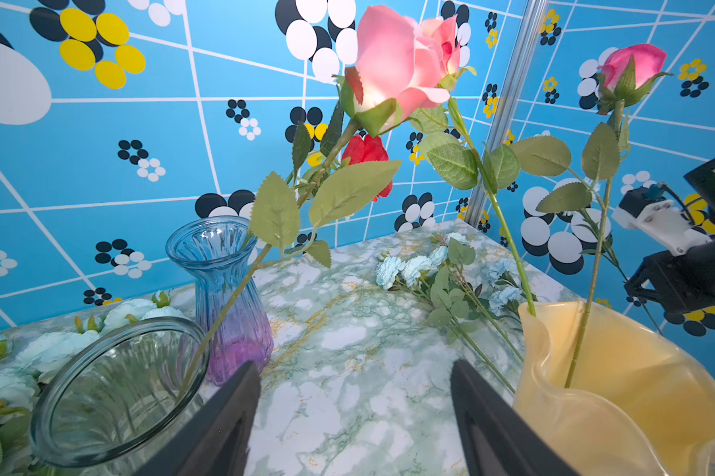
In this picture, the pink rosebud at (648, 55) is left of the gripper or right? right
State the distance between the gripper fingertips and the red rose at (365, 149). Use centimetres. approx. 24.8 centimetres
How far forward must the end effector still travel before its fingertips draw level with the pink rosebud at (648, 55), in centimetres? approx. 26.2 centimetres
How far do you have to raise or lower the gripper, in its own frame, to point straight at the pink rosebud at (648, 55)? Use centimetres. 11.0 centimetres up
